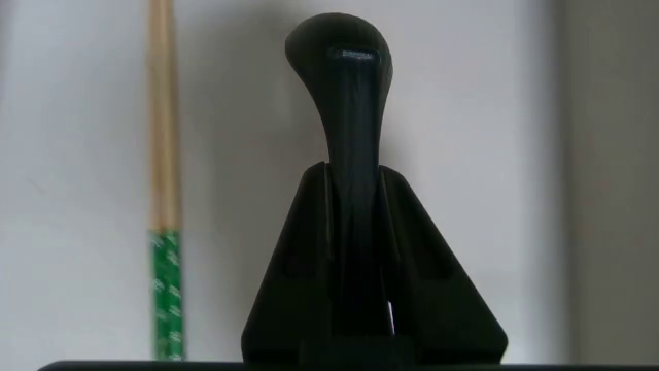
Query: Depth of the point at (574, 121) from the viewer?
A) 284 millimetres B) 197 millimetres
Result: B
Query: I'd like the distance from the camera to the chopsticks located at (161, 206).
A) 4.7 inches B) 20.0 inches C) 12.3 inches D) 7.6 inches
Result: D
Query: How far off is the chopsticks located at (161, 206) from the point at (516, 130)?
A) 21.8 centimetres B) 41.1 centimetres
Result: A
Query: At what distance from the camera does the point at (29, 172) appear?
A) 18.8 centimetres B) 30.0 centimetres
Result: A
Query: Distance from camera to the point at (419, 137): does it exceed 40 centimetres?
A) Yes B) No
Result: B
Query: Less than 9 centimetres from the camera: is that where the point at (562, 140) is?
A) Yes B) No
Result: B
